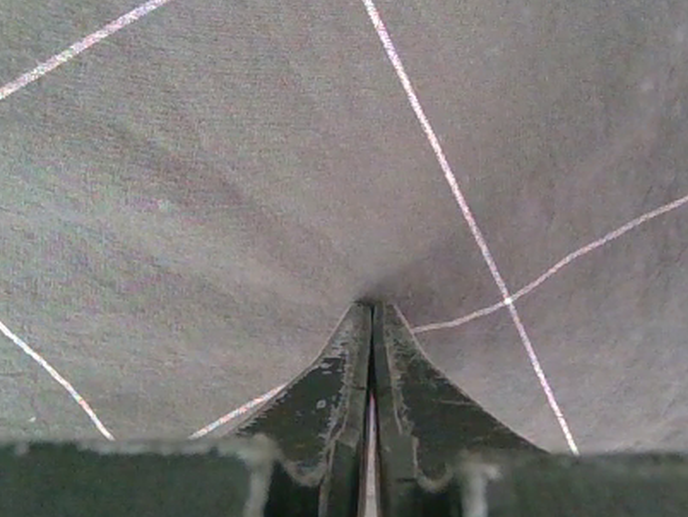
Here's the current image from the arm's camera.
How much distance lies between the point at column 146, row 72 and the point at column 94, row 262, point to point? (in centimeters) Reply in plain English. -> The distance separating the point at column 146, row 72 and the point at column 94, row 262 is roughly 4.2 cm.
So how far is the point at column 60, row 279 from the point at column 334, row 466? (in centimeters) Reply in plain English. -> The estimated distance from the point at column 334, row 466 to the point at column 60, row 279 is 9.2 cm.
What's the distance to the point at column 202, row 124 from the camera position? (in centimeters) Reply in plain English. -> The z-distance from the camera to the point at column 202, row 124 is 12.3 cm.
